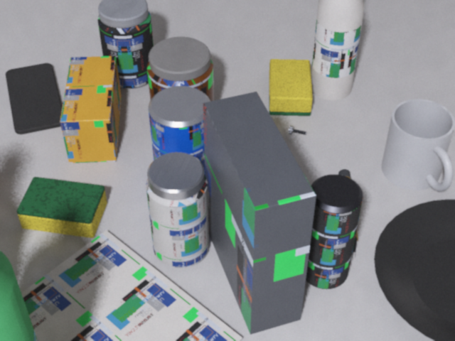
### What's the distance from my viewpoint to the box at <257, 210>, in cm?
The camera is 63.0 cm from the box at <257, 210>.

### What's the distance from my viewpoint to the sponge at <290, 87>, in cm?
The camera is 100.4 cm from the sponge at <290, 87>.

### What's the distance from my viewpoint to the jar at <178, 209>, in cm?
The camera is 75.3 cm from the jar at <178, 209>.

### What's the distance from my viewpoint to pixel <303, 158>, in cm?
The camera is 95.3 cm from pixel <303, 158>.

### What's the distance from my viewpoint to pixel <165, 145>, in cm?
The camera is 86.5 cm from pixel <165, 145>.

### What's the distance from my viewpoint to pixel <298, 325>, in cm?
The camera is 77.7 cm from pixel <298, 325>.

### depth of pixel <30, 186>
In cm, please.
The camera is 87.5 cm from pixel <30, 186>.

